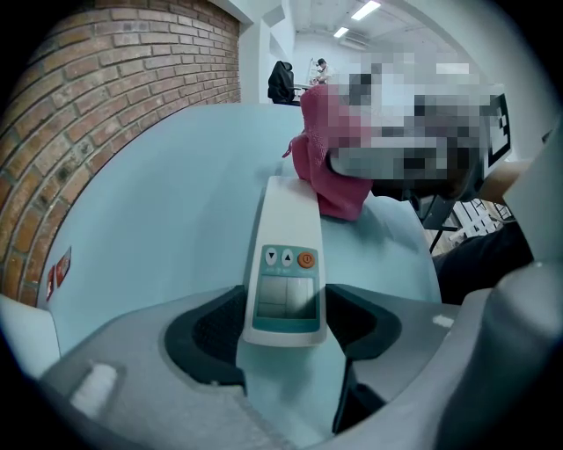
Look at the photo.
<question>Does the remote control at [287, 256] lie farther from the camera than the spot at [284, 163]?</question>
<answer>No</answer>
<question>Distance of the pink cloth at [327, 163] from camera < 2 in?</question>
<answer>No</answer>
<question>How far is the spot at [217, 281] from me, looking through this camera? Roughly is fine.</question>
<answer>Approx. 4 in</answer>
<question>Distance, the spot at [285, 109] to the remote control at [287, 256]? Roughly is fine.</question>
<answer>Approx. 21 in</answer>
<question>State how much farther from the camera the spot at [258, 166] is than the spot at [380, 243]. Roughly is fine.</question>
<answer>Approx. 2 in</answer>
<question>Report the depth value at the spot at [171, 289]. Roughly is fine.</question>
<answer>Approx. 3 in</answer>
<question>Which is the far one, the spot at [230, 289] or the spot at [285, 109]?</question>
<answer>The spot at [285, 109]</answer>
